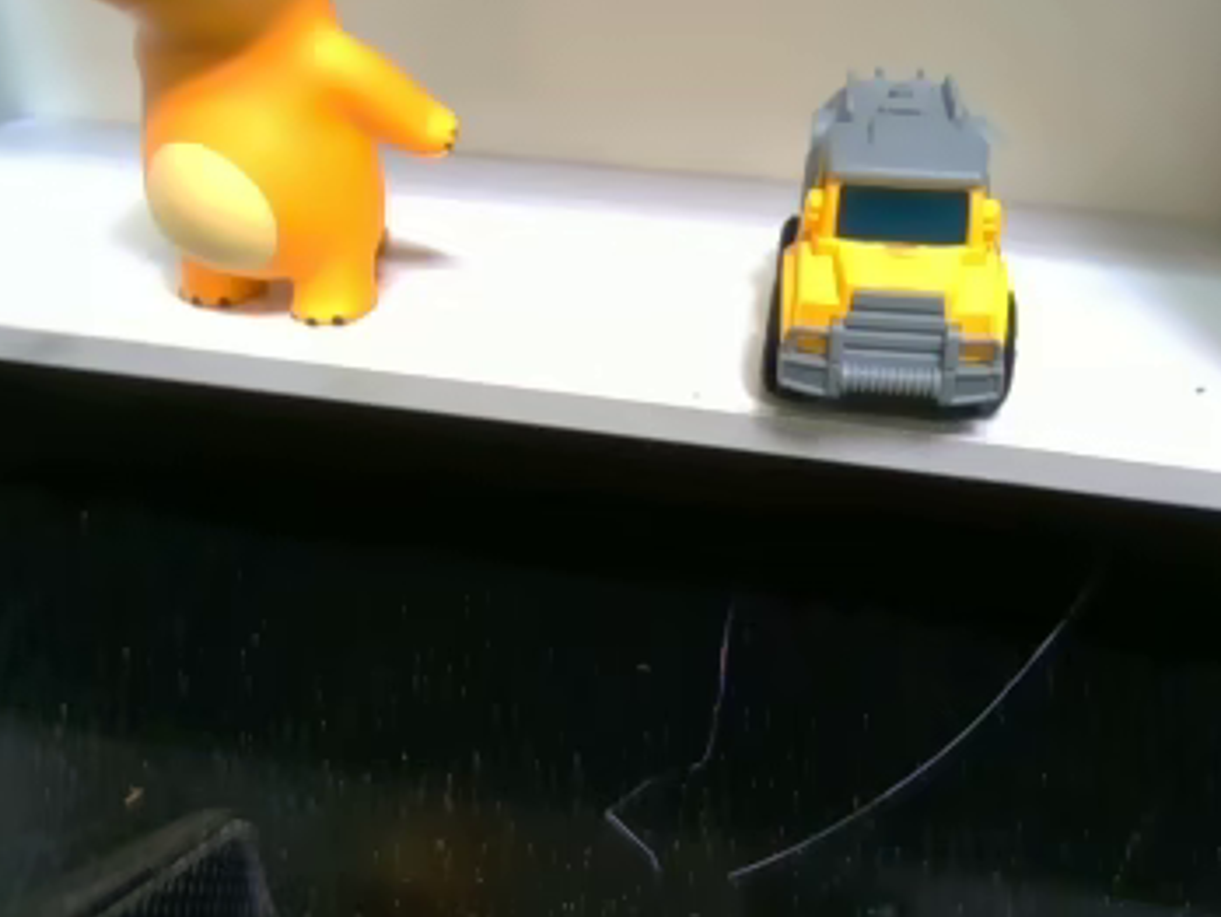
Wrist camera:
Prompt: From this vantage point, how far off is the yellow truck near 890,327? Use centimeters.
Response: 26.8 cm

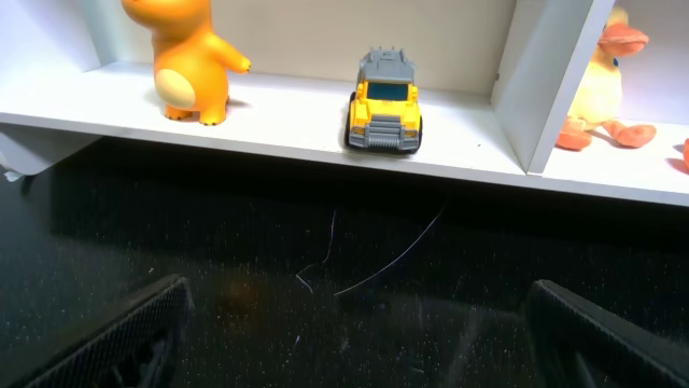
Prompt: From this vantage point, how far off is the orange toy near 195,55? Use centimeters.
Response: 30.0 cm

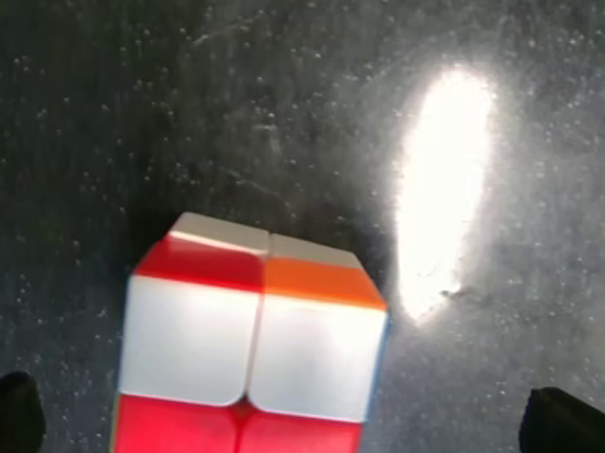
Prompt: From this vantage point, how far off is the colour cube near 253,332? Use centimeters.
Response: 10.8 cm

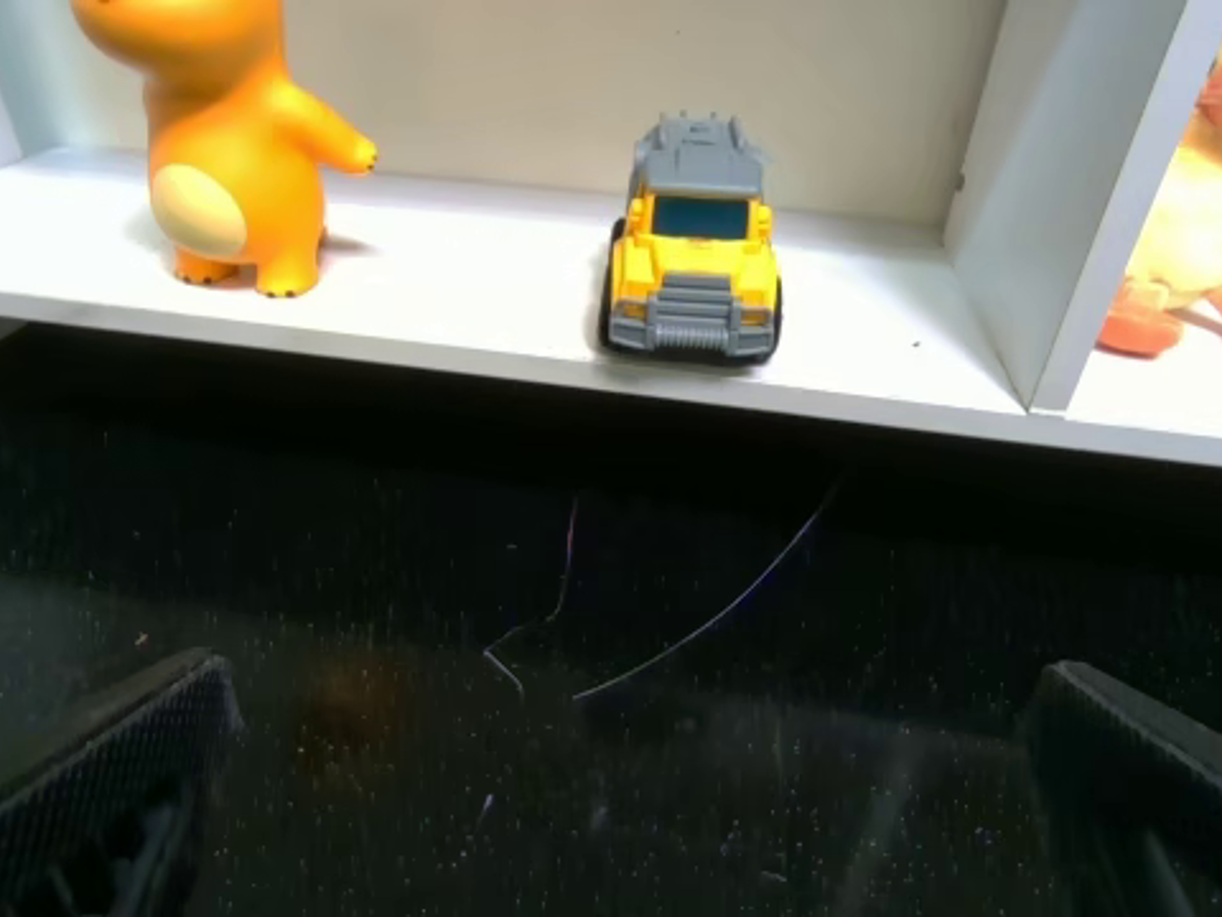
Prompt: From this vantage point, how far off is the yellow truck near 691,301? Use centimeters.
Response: 26.9 cm

